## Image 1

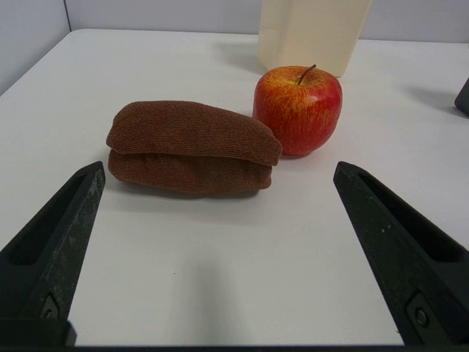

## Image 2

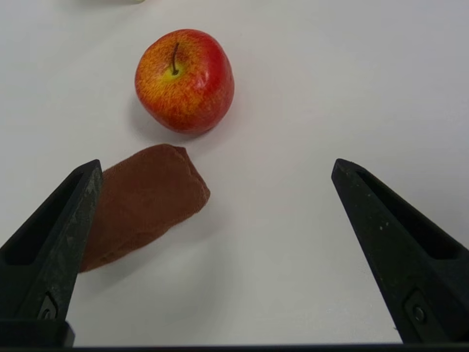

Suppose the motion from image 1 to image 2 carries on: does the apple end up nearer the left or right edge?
Left.
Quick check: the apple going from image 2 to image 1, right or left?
Right.
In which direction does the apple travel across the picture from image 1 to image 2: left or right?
Left.
